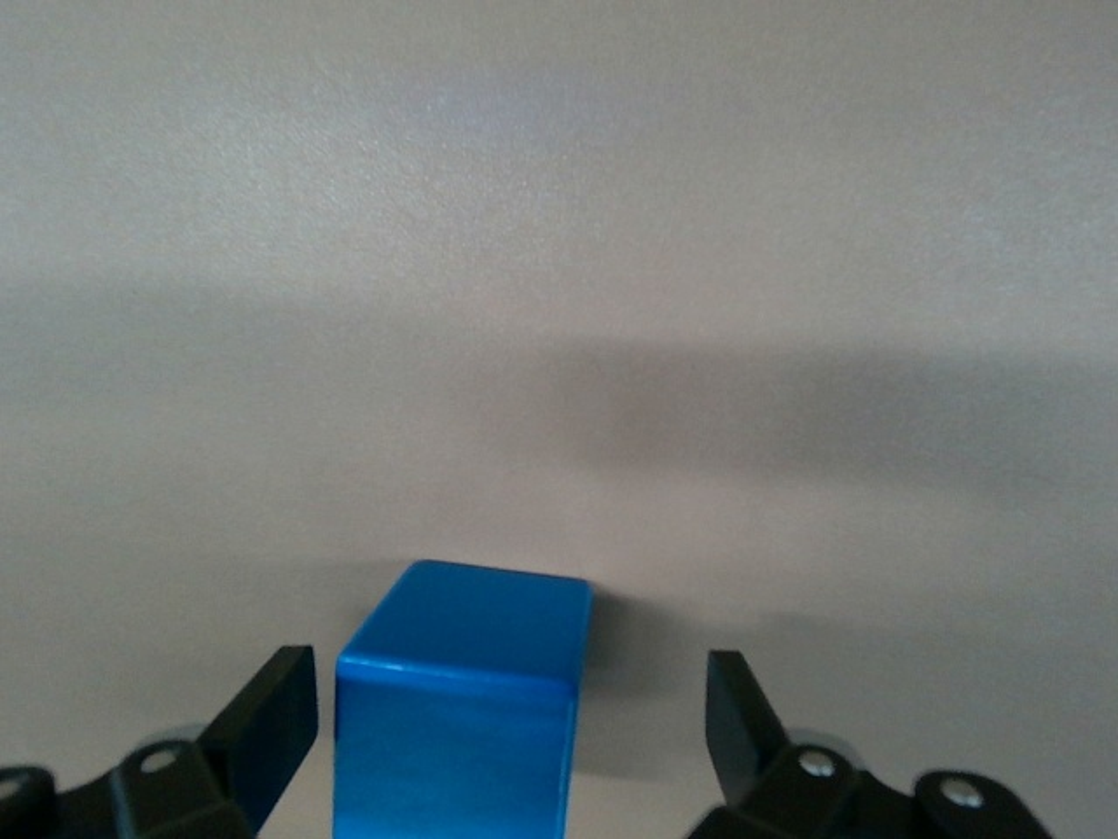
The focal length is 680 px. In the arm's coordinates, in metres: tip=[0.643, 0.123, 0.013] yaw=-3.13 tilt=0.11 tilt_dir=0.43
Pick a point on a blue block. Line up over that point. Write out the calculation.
Blue block: at (460, 700)
Spot straight below the gripper: (518, 668)
Error right in the image ≈ -0.006 m
Error up in the image ≈ 0.012 m (measured in the arm's xy plane; from this camera angle, the point appears below the landing spot)
Image right, in the arm's axes = (cos(yaw), sin(yaw)) = (cos(-3.13), sin(-3.13)) = (-1.000, -0.012)
Image up, in the arm's axes = (-sin(yaw), cos(yaw)) = (0.012, -1.000)
Move = error right × image right + error up × image up = -0.006 × (-1.000, -0.012) + 0.012 × (0.012, -1.000) = (0.006, -0.012) m
Target = tip + move = (0.643, 0.123) + (0.006, -0.012) = (0.649, 0.111) m
Length of the move = √(0.006² + (-0.012)²) = 0.013 m
Lined up to begin with (within 0.02 m)? 0.013 < 0.02, so yes
